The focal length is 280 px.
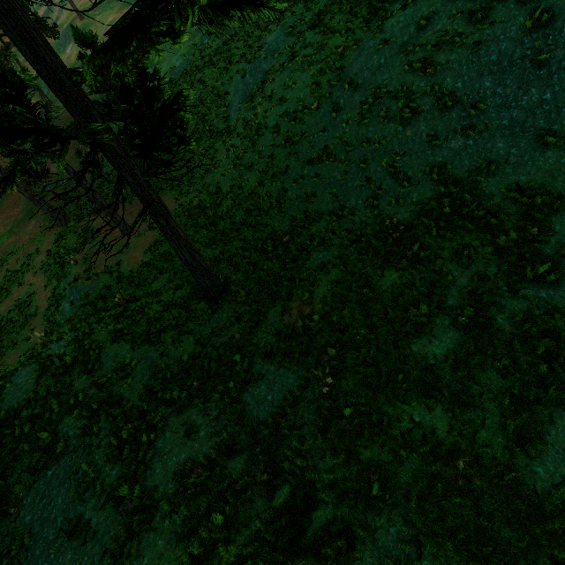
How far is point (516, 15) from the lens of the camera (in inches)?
345

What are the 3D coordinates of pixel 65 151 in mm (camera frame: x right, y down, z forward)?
(-5421, -3279, 7066)

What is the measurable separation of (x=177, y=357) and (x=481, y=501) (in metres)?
9.22

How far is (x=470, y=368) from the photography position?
6.50m

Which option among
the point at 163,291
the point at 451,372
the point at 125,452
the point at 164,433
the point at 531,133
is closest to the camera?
the point at 451,372

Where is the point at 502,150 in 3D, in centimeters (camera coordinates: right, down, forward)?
(697, -418, 894)

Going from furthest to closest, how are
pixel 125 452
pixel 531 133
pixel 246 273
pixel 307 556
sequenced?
pixel 246 273, pixel 531 133, pixel 125 452, pixel 307 556

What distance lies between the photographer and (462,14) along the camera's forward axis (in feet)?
32.9

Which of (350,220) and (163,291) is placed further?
(163,291)

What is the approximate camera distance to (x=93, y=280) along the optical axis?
18.8 metres

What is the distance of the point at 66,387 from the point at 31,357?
4.05 m

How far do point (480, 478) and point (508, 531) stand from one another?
29.2 inches

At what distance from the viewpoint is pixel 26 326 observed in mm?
21656

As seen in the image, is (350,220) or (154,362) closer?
(154,362)

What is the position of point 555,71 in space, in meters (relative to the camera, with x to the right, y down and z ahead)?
(7.99, -6.18, 8.26)

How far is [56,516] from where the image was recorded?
21.4 ft

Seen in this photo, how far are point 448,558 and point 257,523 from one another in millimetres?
3513

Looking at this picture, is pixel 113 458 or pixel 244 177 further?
pixel 244 177

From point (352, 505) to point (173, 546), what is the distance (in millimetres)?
3639

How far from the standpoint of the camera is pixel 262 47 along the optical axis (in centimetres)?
2006

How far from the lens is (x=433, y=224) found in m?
9.17

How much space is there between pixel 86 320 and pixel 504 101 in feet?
62.6

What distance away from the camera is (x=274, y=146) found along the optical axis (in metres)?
15.9
